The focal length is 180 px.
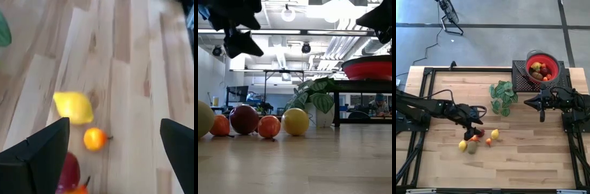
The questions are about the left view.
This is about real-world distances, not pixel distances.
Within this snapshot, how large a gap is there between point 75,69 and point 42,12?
129 millimetres

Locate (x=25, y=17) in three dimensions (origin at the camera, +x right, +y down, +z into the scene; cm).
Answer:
(-12.5, -13.9, 30.6)

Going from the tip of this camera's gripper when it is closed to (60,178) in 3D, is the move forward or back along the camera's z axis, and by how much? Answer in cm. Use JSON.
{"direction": "forward", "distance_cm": 7.8}

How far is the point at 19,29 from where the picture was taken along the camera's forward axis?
0.959ft

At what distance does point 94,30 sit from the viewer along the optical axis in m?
0.354

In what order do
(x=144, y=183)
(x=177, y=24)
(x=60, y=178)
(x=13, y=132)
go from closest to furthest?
(x=60, y=178) → (x=13, y=132) → (x=144, y=183) → (x=177, y=24)

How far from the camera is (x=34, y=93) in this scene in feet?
0.844

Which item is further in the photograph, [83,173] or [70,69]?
[70,69]

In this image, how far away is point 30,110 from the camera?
0.244 meters

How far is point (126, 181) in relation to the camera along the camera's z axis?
9.88 inches

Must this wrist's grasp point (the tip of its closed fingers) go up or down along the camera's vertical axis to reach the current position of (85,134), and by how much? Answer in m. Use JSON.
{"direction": "down", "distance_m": 0.033}

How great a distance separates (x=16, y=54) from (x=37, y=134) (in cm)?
22.9

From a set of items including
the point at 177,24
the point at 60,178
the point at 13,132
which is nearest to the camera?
the point at 60,178

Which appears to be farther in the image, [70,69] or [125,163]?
[70,69]

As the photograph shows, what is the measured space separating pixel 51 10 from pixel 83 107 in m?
0.216

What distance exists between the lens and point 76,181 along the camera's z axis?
19.6 cm

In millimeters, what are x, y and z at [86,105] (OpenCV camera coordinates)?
(-13, 12, 238)

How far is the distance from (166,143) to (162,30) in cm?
41.5

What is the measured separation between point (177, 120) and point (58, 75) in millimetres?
238

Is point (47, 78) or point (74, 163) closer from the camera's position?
point (74, 163)

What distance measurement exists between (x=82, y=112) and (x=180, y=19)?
44.7 centimetres

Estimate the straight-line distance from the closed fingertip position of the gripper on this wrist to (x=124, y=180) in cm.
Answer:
17.6

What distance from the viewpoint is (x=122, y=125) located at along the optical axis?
28.7 cm

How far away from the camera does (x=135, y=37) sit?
0.392m

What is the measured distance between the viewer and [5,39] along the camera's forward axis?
222 mm

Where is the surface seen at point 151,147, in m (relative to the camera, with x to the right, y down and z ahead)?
(0.092, 0.085, 0.290)

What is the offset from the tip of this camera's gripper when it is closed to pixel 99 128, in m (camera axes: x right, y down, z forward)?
(-0.007, 0.029, 0.162)
